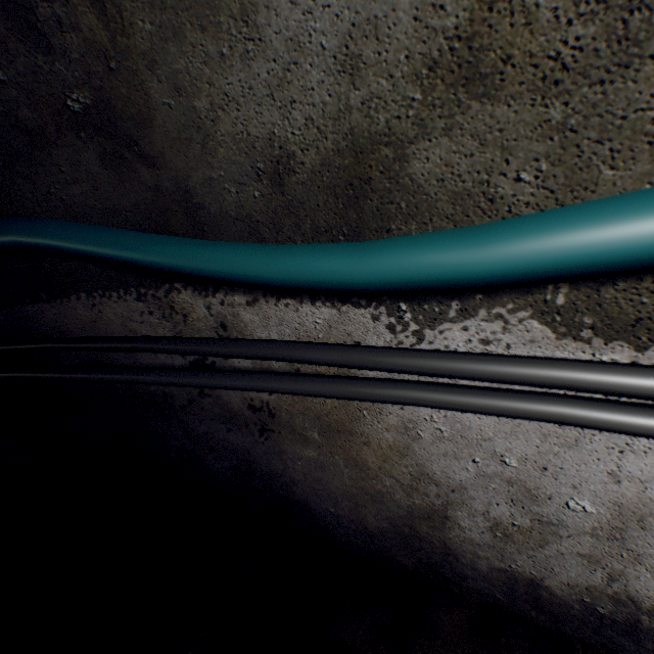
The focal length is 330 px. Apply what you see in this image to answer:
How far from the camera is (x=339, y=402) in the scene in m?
1.12

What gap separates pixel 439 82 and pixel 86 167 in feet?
3.53

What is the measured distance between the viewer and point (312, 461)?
53.3 inches

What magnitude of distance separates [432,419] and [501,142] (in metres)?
0.73

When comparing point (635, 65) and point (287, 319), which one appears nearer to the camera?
point (635, 65)

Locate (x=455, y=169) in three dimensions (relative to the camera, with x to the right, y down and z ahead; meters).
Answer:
(0.26, -0.31, 0.65)

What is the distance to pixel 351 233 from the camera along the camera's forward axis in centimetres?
81

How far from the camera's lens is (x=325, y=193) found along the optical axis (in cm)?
79

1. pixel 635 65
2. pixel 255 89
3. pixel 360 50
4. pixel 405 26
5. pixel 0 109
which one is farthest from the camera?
pixel 0 109

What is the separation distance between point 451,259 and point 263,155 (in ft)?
1.75

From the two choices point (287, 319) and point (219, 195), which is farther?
point (287, 319)

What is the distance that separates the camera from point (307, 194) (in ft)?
2.66

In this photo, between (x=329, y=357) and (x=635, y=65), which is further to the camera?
(x=329, y=357)

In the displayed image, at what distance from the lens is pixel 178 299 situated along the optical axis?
1.22m

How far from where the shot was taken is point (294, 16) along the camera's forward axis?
63 centimetres

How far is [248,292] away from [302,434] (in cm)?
61

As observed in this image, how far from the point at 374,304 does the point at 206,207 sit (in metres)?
0.57

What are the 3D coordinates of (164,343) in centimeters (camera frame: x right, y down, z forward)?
(-60, 6, 121)

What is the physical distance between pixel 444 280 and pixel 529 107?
320 millimetres

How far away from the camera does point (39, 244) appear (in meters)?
1.10

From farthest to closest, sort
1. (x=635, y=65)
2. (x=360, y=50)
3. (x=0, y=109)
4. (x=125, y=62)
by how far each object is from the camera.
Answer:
(x=0, y=109) > (x=125, y=62) > (x=360, y=50) > (x=635, y=65)

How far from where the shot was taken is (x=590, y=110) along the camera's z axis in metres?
0.53

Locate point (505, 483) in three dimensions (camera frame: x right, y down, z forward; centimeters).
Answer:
(53, 47, 98)
